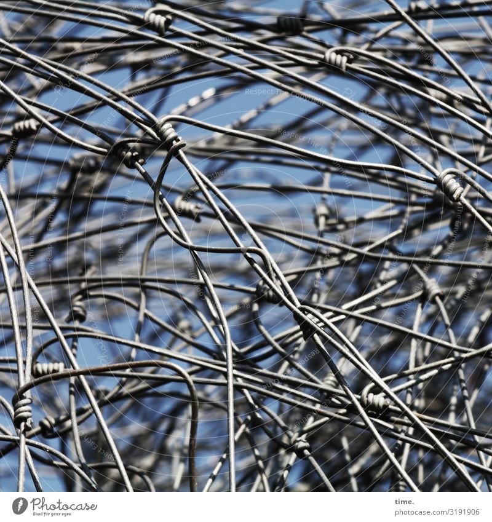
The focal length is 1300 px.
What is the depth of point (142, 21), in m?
0.618
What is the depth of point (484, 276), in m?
0.668
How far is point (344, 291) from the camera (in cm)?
70.6
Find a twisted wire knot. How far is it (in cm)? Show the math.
Position in the image: (126, 155)
Opposite edges: (112, 146), (143, 164)
Size in pixels = sqrt((143 - 112)**2 + (164 - 146)**2) = 36 px
Real size ~ 1.5 cm
Distance from the camera = focal length * real size / size in pixels = 1300 * 1.5 / 36 = 54.2 cm
